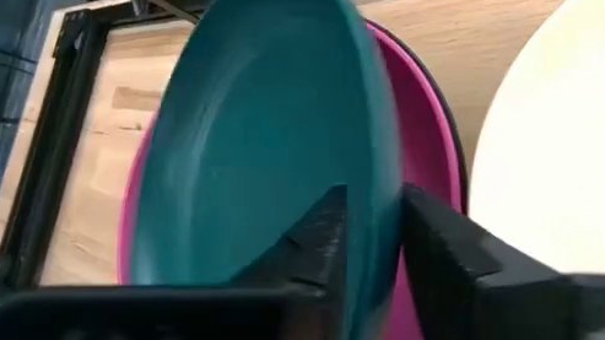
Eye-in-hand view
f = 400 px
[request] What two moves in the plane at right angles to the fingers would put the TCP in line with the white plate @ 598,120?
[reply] To center the white plate @ 598,120 on the tool axis, the gripper moves 81 millimetres right and 11 millimetres up.
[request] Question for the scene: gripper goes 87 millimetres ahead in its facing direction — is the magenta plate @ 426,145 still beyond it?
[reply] no
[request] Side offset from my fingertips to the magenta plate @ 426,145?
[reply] In the left-right direction, the magenta plate @ 426,145 is displaced from the claw by 26 millimetres right.
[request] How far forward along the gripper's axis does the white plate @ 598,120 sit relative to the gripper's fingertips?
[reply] The white plate @ 598,120 lies ahead of the gripper tips, along the gripper axis, by 37 millimetres.
